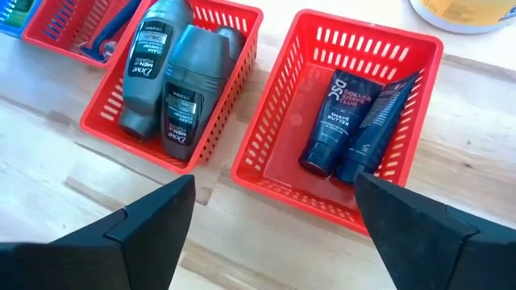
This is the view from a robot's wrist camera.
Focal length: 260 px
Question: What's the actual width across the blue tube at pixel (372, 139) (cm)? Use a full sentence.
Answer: The physical width of the blue tube at pixel (372, 139) comes out to 2.5 cm.

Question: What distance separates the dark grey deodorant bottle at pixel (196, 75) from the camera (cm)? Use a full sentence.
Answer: The dark grey deodorant bottle at pixel (196, 75) appears at a camera distance of 19.1 cm.

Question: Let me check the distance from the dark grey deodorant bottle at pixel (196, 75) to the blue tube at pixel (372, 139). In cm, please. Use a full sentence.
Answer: The direct distance between the dark grey deodorant bottle at pixel (196, 75) and the blue tube at pixel (372, 139) works out to 14.3 cm.

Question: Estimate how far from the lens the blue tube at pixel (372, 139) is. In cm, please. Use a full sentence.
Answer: The camera is separated from the blue tube at pixel (372, 139) by 20.6 cm.

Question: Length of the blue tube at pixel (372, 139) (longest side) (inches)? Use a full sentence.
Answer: The maximum extent of the blue tube at pixel (372, 139) is roughly 3.8 in.

